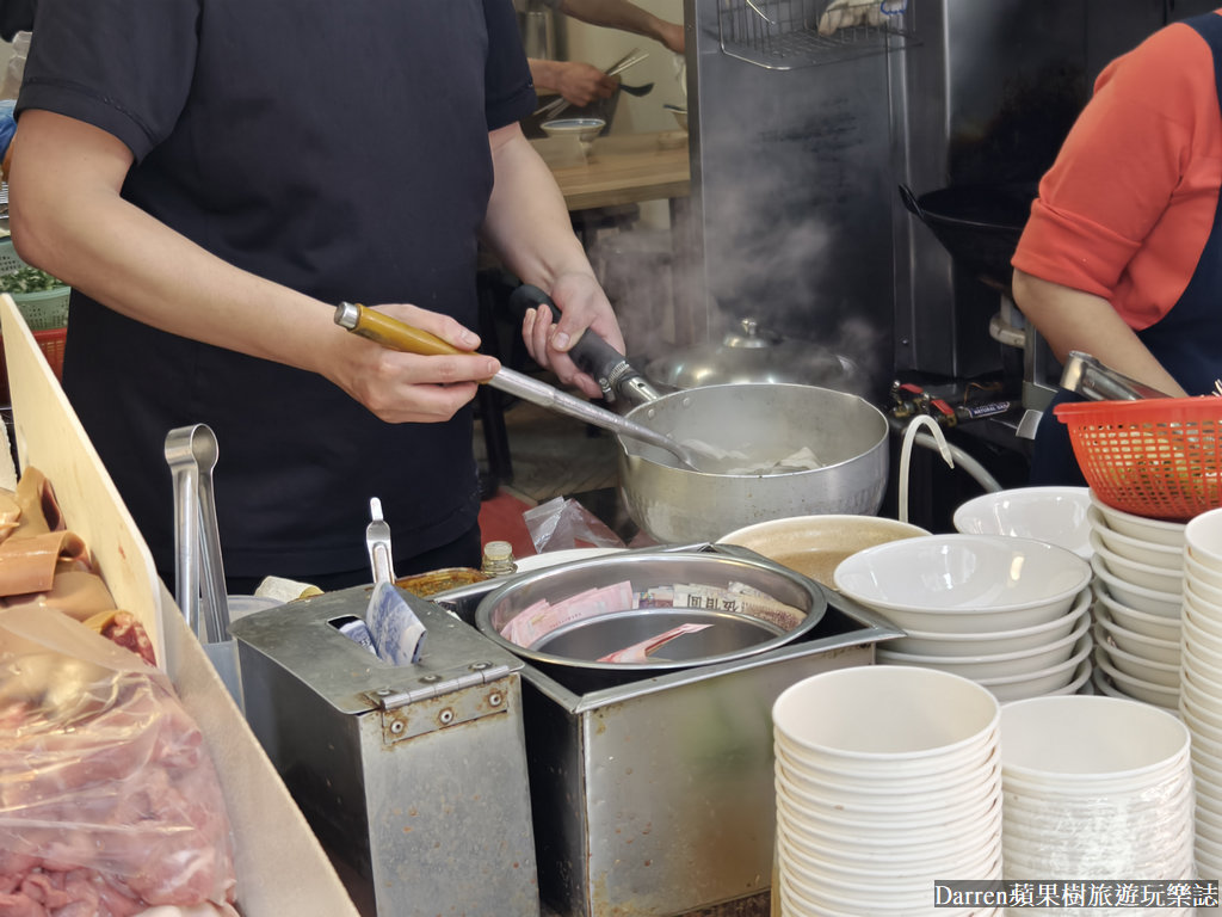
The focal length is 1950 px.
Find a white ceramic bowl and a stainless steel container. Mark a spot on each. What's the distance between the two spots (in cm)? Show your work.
White ceramic bowl: at (966, 582), depth ≈ 140.8 cm
Stainless steel container: at (653, 621), depth ≈ 136.8 cm
Difference across the image ≈ 22.8 cm
Depth difference = 140.8 − 136.8 = 4.0 cm
Total distance = √(difference across the image² + depth difference²) = √(22.8² + 4.0²) = 23.1 cm
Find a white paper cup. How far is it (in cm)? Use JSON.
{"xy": [884, 717], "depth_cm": 116.8}
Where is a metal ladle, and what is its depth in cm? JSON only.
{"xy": [504, 379], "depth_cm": 150.2}
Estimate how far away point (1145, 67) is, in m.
1.855
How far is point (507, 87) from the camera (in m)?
1.943
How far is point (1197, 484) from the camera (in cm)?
130.0
